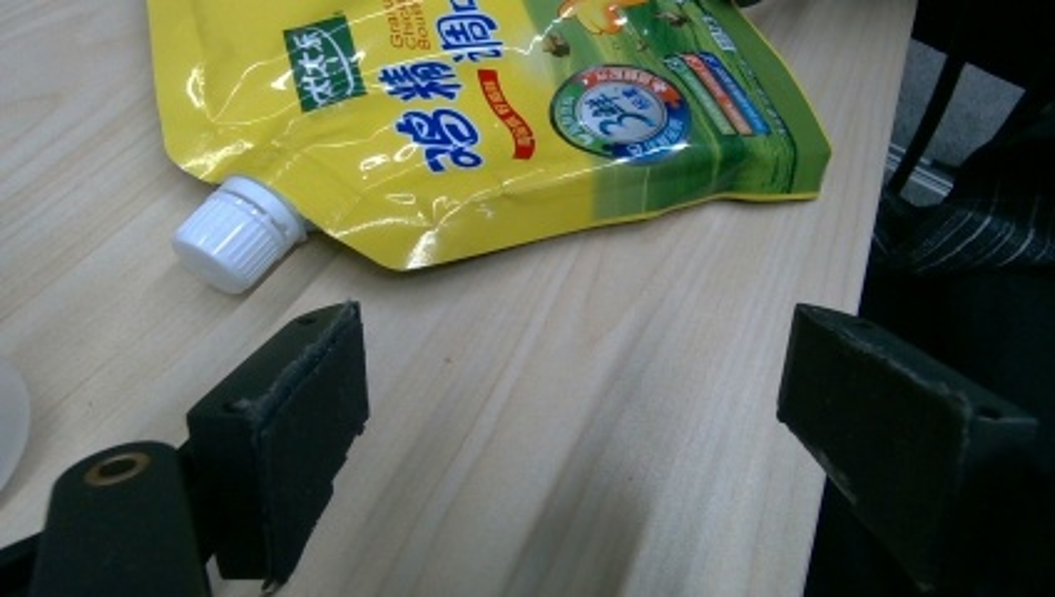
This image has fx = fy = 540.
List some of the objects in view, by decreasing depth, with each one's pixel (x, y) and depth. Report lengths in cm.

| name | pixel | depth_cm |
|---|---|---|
| black chair | [969, 279] | 22.5 |
| yellow pouch | [409, 133] | 14.7 |
| white round object | [242, 227] | 13.0 |
| white round object | [13, 394] | 10.9 |

